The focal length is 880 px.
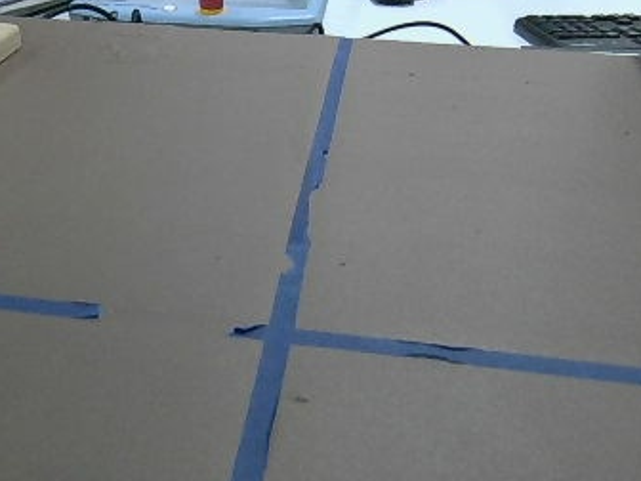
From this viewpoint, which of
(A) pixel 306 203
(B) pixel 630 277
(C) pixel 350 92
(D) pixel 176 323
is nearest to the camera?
(D) pixel 176 323

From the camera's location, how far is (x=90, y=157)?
0.47 metres

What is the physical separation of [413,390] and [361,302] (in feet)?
0.19

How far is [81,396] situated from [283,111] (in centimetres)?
28.8

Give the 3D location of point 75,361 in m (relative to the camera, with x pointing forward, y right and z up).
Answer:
(0.315, -0.089, -0.044)

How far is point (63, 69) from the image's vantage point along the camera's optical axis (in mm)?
590

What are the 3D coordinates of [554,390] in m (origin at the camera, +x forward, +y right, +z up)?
(0.326, 0.082, -0.053)

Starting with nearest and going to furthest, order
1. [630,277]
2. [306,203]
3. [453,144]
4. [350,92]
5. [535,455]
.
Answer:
[535,455] < [630,277] < [306,203] < [453,144] < [350,92]

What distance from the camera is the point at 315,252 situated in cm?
39.9

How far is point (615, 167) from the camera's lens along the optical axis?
1.655 ft

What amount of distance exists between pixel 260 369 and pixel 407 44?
1.371 ft

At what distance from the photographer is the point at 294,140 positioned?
20.04 inches

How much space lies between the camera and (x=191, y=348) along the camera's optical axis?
32.8cm

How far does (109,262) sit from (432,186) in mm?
178

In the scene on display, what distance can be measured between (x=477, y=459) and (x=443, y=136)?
271 mm

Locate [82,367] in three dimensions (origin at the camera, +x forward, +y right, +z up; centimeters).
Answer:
(31.2, -8.6, -4.6)

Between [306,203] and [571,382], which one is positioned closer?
[571,382]

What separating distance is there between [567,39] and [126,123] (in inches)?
25.60

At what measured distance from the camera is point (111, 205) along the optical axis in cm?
42.3

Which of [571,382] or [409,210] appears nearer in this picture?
[571,382]

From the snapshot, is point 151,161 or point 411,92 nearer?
point 151,161

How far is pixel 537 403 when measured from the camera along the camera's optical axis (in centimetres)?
31.9

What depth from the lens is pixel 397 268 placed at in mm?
393
